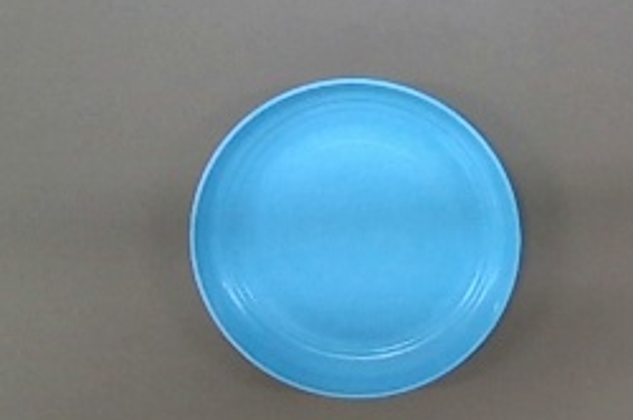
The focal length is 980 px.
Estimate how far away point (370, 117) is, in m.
0.594
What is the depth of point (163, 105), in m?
0.597
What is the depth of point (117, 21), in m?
0.587
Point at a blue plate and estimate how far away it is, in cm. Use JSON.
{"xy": [353, 211], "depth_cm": 60.6}
